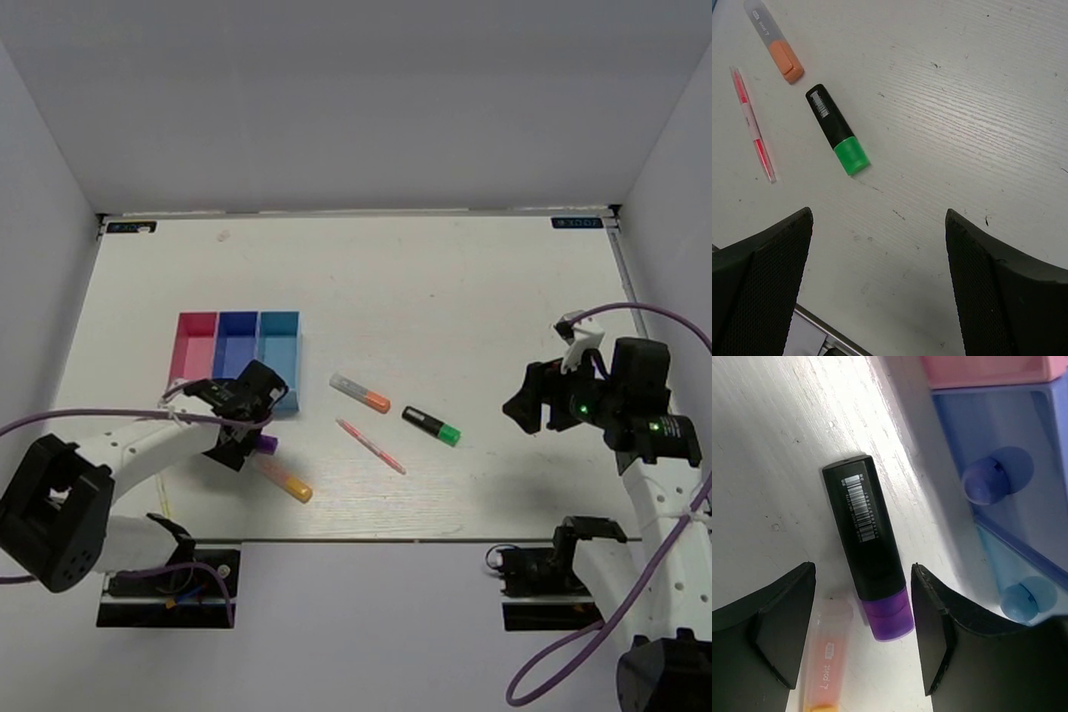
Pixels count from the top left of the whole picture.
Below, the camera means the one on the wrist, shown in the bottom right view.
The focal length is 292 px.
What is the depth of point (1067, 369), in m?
0.069
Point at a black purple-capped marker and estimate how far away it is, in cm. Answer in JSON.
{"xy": [866, 545], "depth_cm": 14.0}
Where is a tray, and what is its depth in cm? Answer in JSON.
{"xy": [1055, 467], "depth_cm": 8.0}
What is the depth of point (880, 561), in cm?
14.4
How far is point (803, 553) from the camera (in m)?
0.153
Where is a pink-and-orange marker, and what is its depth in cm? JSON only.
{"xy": [825, 660], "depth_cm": 17.4}
